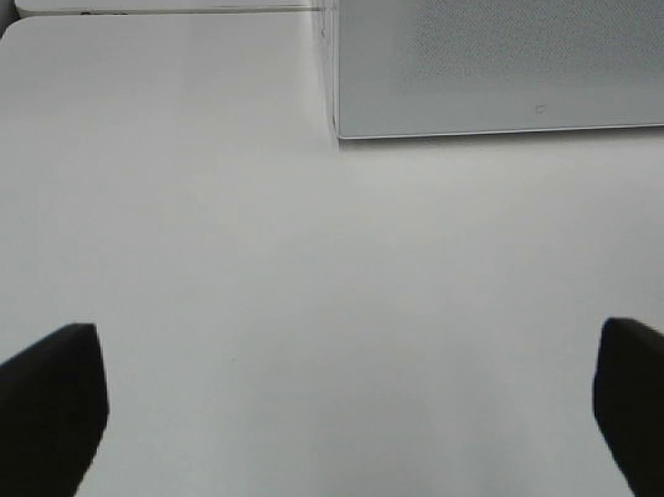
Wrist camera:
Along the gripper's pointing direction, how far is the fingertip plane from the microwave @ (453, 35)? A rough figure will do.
about 34 cm
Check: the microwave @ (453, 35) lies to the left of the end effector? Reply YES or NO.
NO
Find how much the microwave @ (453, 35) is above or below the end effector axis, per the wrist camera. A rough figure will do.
up 3 cm
